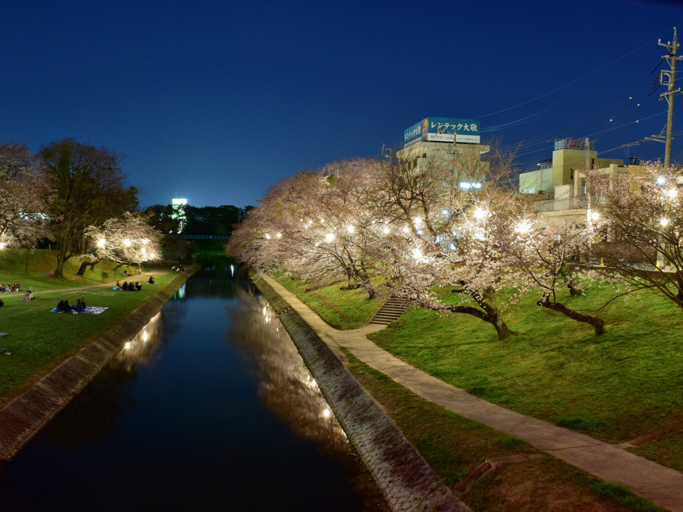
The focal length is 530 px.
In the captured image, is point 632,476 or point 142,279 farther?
point 142,279

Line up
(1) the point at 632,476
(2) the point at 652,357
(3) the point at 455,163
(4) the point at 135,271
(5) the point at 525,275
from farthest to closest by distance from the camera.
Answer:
1. (4) the point at 135,271
2. (3) the point at 455,163
3. (5) the point at 525,275
4. (2) the point at 652,357
5. (1) the point at 632,476

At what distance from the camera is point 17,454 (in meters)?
16.2

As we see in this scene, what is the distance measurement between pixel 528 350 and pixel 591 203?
16.8m

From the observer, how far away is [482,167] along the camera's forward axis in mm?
34959

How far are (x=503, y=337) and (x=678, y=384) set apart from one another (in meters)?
9.04

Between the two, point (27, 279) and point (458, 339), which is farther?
point (27, 279)

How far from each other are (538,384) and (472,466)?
21.2ft

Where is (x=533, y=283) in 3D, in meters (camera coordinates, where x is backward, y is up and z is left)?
(-21.12, -1.11, -7.65)

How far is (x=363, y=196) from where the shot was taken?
117 feet

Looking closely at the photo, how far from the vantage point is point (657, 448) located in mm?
11679

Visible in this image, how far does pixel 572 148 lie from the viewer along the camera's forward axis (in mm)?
70022

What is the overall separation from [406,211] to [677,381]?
1383 centimetres

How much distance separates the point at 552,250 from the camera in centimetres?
2169

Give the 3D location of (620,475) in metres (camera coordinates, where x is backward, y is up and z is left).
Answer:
(-10.46, -4.32, -5.50)

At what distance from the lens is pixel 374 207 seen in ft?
102

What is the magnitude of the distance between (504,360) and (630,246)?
249 inches

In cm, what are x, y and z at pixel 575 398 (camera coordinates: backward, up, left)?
(-1572, -421, -692)

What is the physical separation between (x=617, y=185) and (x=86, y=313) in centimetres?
3675

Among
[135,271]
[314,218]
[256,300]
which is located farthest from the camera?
[135,271]

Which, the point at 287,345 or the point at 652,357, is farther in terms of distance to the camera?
the point at 287,345

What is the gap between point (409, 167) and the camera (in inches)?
1125

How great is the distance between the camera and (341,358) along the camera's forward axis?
25.0m
